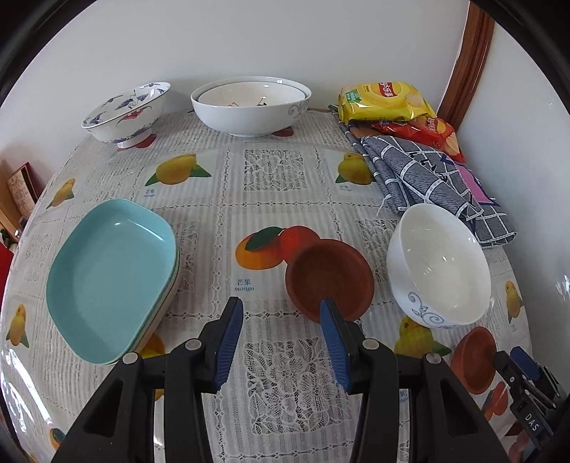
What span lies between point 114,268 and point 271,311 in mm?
159

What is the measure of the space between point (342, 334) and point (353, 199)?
0.206 metres

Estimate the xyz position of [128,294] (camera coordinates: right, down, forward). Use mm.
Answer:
(-137, 41, 159)

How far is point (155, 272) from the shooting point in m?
0.170

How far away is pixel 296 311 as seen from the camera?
7.03 inches

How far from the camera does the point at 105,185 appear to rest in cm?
23.9

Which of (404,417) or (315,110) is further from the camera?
(315,110)

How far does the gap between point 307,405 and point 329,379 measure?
0.091 ft

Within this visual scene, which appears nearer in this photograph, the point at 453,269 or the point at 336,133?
the point at 453,269

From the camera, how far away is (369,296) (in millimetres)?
158

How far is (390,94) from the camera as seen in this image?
0.293 meters

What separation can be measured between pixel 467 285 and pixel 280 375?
7.85 inches

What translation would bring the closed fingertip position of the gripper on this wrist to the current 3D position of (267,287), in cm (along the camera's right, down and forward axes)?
(-1.2, -0.1, 5.6)

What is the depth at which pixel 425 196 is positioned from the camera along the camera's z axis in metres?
0.202

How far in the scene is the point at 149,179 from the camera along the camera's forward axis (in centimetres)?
24.2

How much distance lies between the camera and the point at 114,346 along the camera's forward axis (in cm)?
13.3

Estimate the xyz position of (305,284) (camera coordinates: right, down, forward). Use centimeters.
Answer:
(1.9, 2.8, 17.0)

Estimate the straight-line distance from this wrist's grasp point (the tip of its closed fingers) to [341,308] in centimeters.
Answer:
5.8

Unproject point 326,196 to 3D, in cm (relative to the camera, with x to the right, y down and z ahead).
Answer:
(5.4, -6.2, 25.1)

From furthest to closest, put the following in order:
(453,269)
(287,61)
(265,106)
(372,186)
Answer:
(287,61) → (372,186) → (265,106) → (453,269)

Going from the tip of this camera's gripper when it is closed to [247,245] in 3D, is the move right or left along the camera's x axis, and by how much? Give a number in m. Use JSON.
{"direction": "left", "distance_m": 0.032}

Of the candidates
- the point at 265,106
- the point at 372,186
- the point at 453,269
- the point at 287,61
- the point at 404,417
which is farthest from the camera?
the point at 287,61

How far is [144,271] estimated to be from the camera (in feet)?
0.560

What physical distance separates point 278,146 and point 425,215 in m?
0.214

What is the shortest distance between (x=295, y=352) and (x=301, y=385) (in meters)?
0.028

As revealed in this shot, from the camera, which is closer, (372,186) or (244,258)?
(244,258)

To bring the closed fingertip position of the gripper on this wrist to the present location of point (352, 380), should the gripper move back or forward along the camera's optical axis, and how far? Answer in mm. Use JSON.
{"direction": "back", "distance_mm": 67}
